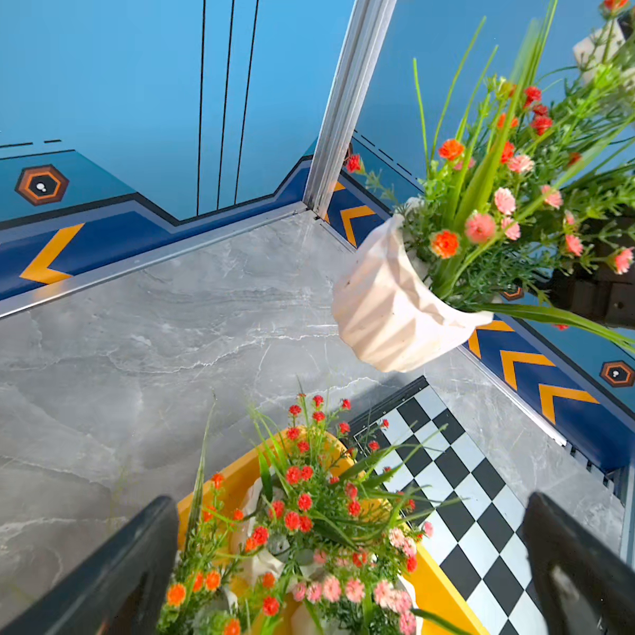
> need to line the fingers up with the white faceted pot at x=397, y=325, which way, left or right? Tell me briefly.
Right, I think.
> The potted gypsophila at x=531, y=203 — how much sideways and how much up or down to line up? Answer in a sentence.
Go 7.6 cm right and 5.8 cm up.
> How far forward until the jaws are level with the potted gypsophila at x=531, y=203? Tell me briefly.
Estimated 9.3 cm.
> From the tips of the fingers, how far forward along the approach axis is the white faceted pot at x=397, y=325? Tell me briefly.
Around 12.1 cm forward.
